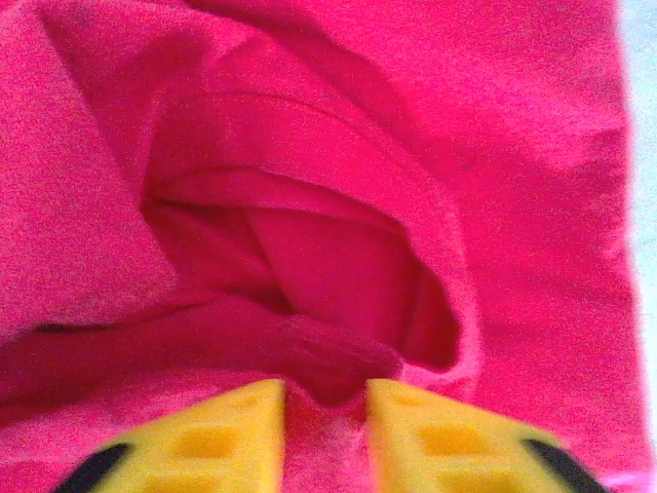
**Work out how far the spot at (532, 464) is from the camera's viewpoint.**
5.7 cm

**What's the range from the camera to the spot at (62, 386)?**
11.7 cm

**Find the depth of the spot at (511, 211).**
14.6 cm

